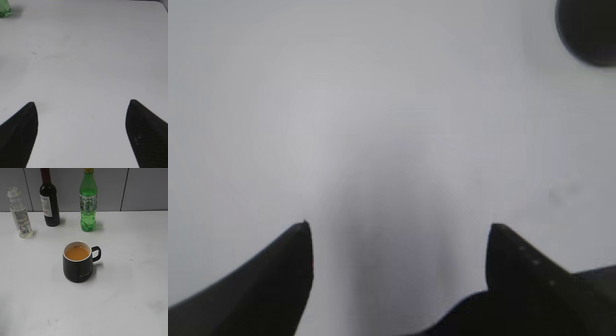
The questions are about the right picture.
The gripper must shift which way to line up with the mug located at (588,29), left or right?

right

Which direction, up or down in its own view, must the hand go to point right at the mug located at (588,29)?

up

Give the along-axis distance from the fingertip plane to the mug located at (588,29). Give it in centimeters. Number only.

21.5

